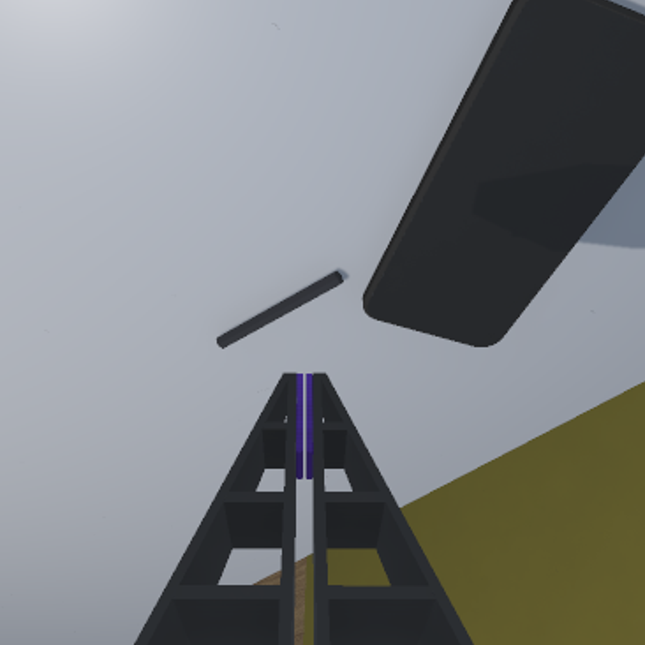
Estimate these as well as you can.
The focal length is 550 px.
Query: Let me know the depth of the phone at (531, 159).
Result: I'd say 202 mm.
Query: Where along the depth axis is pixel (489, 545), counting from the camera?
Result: Estimated at 709 mm.
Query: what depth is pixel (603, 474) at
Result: It's roughly 641 mm from the lens.
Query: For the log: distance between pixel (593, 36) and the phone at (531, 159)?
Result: About 44 mm.
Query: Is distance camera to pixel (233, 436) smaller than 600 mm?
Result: yes
